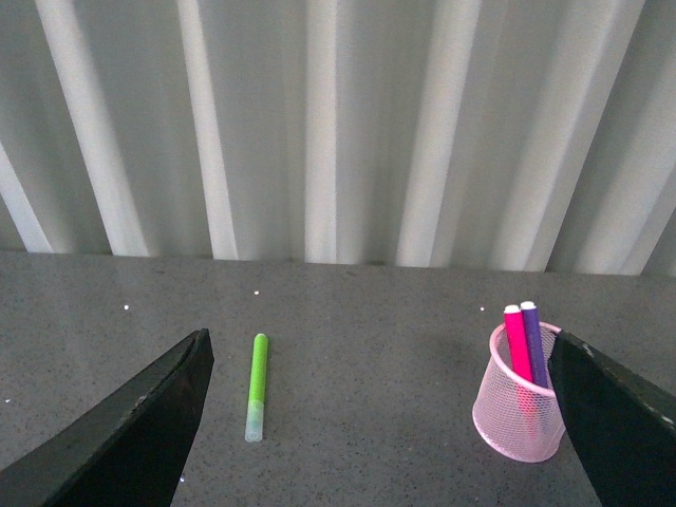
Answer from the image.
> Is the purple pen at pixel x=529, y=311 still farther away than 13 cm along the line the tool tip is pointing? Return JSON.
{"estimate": true}
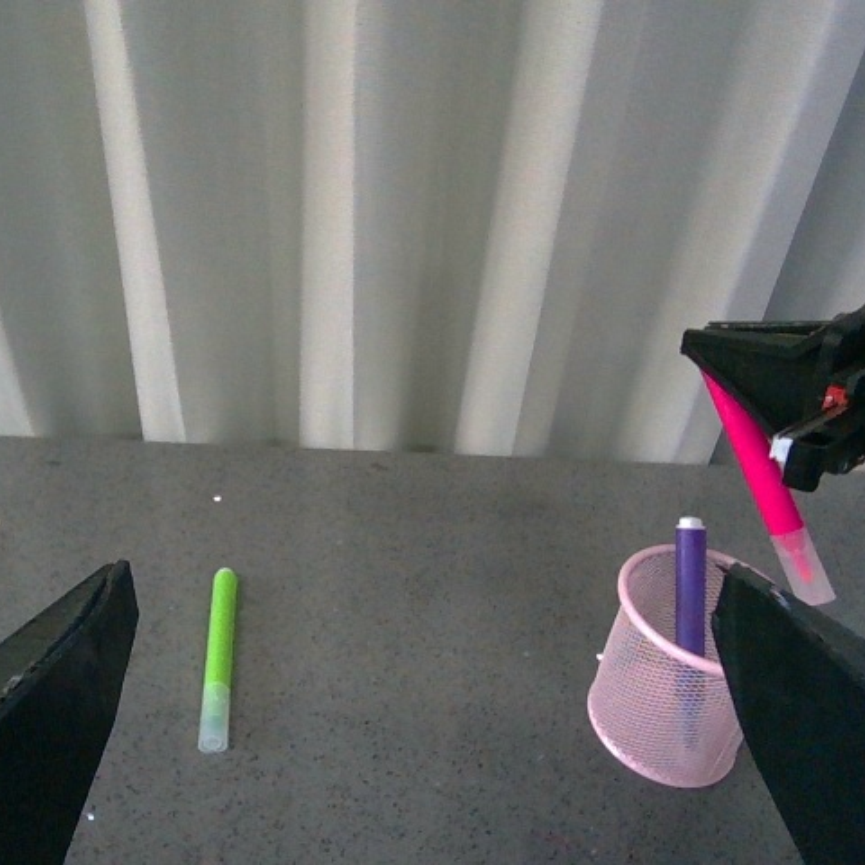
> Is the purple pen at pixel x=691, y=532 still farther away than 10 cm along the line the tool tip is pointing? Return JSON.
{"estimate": true}
